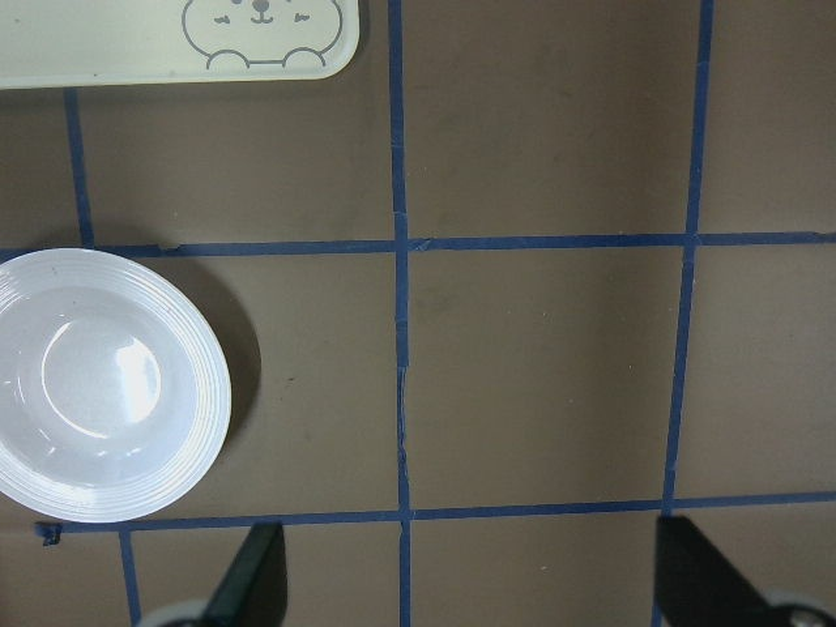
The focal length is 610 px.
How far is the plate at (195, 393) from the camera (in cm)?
49.7
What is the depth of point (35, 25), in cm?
43.9
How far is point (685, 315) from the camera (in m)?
0.513
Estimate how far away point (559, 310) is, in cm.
50.7
